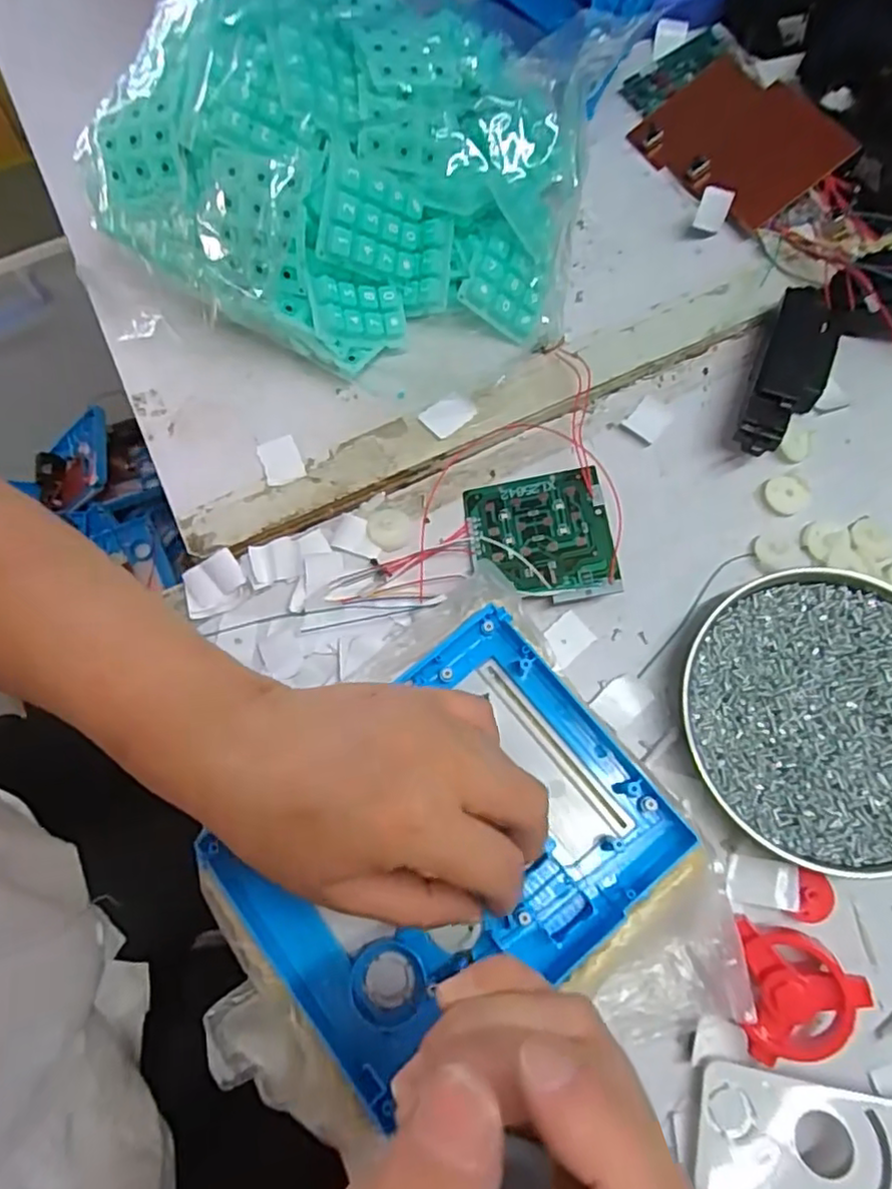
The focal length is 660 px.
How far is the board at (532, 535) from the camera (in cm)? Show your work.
Edges: (470, 555), (610, 527)
True span: about 7.5 cm
Apparent span = sqrt((610 - 470)^2 + (555 - 527)^2) = 143 px
Depth = focal length * true span / apparent span = 660 * 7.5 / 143 = 34.6 cm
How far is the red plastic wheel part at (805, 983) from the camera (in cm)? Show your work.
Edges: (771, 926), (771, 1067)
True span: about 6.0 cm
Apparent span = 1067 - 926 = 141 px
Depth = focal length * true span / apparent span = 660 * 6.0 / 141 = 28.1 cm
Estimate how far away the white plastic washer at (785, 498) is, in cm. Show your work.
Edges: (761, 495), (810, 495)
True span: about 2.6 cm
Apparent span = 810 - 761 = 49 px
Depth = focal length * true span / apparent span = 660 * 2.6 / 49 = 35.0 cm
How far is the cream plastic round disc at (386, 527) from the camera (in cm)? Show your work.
Edges: (366, 529), (412, 529)
True span: about 2.5 cm
Apparent span = 412 - 366 = 46 px
Depth = focal length * true span / apparent span = 660 * 2.5 / 46 = 35.9 cm
